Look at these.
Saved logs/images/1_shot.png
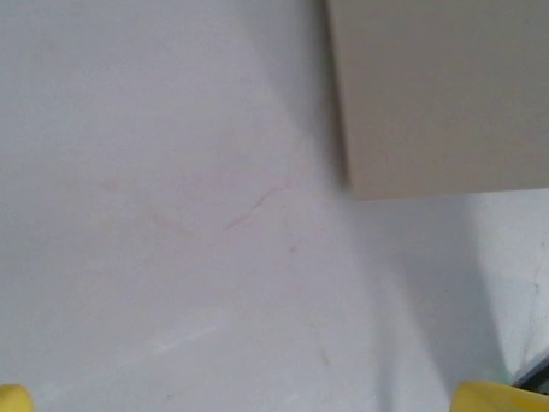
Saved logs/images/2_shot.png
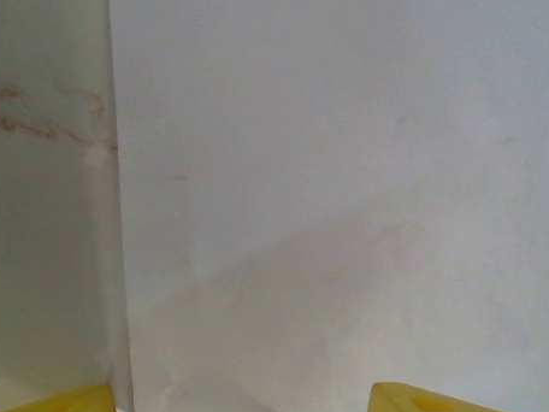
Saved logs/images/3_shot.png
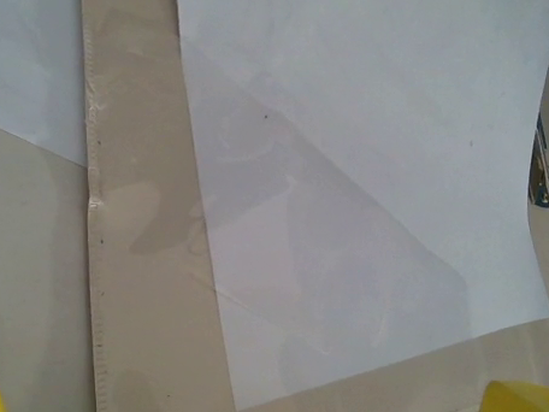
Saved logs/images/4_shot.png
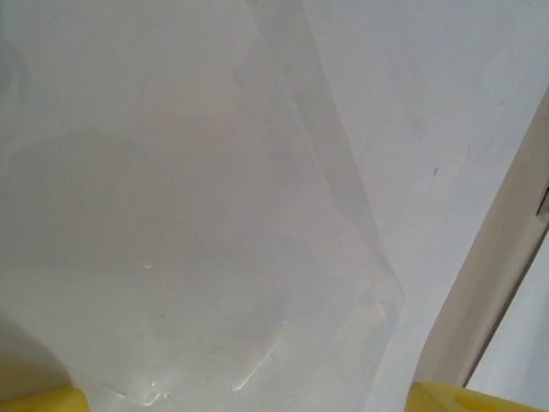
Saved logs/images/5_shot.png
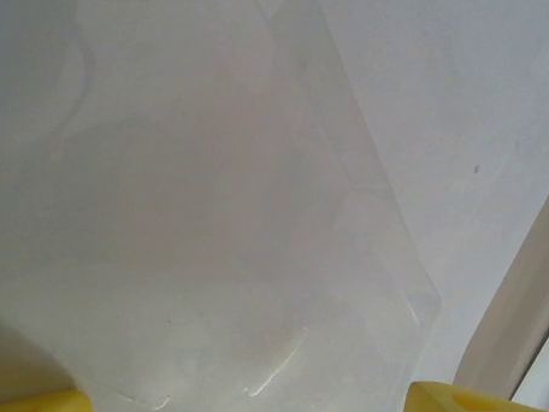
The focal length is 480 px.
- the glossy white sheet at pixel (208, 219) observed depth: 0.087 meters
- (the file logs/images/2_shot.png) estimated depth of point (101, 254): 0.079 meters
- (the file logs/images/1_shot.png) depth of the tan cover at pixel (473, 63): 0.218 meters
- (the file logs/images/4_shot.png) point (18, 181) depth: 0.063 meters
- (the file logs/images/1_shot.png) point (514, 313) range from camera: 0.404 meters
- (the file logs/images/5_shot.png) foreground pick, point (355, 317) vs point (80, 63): point (80, 63)
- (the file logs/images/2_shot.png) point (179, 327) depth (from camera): 0.089 meters
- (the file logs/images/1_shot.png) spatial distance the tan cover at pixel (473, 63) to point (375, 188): 0.076 meters
